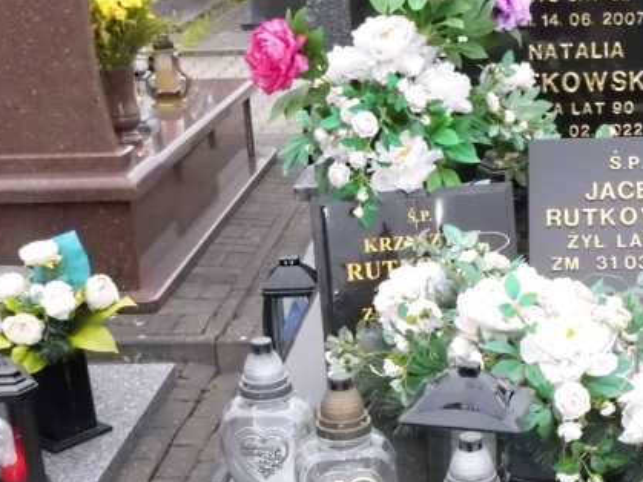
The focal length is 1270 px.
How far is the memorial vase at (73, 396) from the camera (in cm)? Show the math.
Opposite edges: (51, 362), (78, 444)
Real size ~ 24.8 cm
Size in pixels = sqrt((78 - 51)**2 + (444 - 362)**2) = 86 px
Depth = focal length * real size / size in pixels = 1270 * 24.8 / 86 = 366.2 cm
